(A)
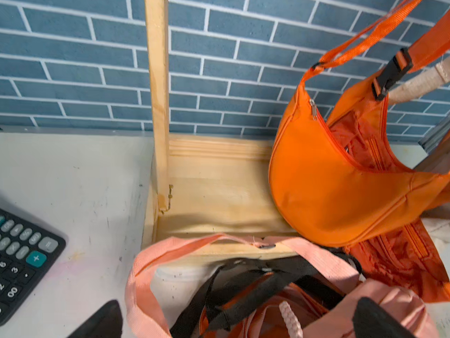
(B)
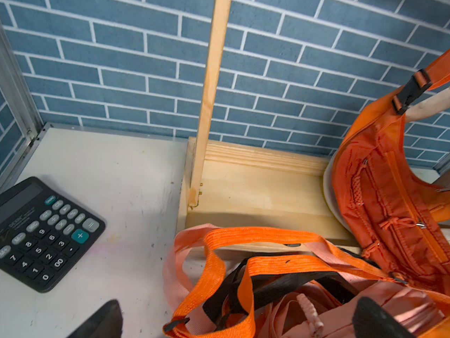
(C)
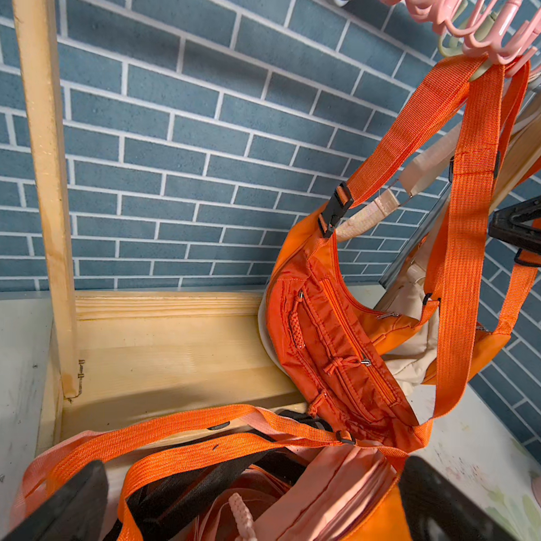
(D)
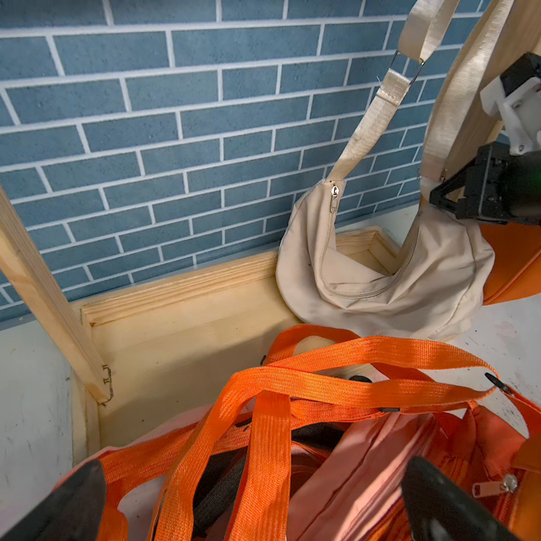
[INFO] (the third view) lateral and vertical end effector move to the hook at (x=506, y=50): 22.7 centimeters right, 14.4 centimeters up.
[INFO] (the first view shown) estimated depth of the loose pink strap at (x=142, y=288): 27.1 centimeters.
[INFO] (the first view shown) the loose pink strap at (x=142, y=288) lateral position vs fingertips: 10.9 centimeters left.
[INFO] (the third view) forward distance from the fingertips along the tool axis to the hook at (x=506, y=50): 27.3 centimeters.
